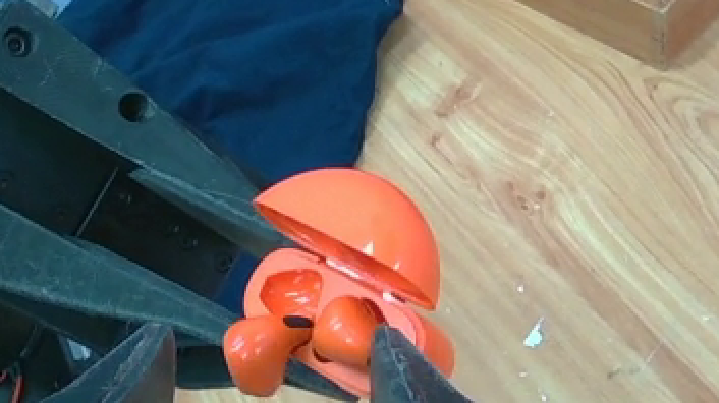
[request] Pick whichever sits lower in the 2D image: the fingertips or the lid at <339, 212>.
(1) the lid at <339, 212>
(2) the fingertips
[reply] 2
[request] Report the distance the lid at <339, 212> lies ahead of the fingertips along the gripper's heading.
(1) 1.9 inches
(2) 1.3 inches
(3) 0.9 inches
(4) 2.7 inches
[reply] 3
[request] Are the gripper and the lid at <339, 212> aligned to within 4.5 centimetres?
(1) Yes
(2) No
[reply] 1
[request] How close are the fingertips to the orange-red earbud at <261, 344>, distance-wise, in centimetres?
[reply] 0.7 centimetres
